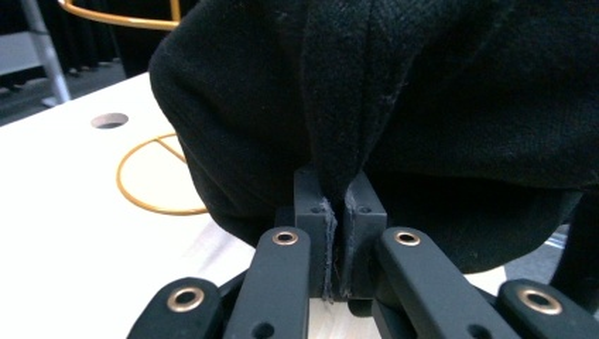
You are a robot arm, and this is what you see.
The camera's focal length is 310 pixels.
**What depth does the camera see the spot at pixel (223, 48) at, in m? Roughly is fine.**
0.11

**Camera-to-spot at pixel (533, 105) range, in m? Roughly is fine.**
0.08

**Estimate the camera's range to the spot at pixel (165, 254). (Unit: m) Roughly is fine.**
0.27

**From where the camera is, is the spot at pixel (486, 130) the more distant one compared to the spot at pixel (110, 216)?**
No.

**From where this photo was taken, how far away is the spot at pixel (362, 182), in m? Roughly is fine.**
0.09

**Tell me if the spot at pixel (413, 132) is nearer to the camera than 0.04 m.**
No.

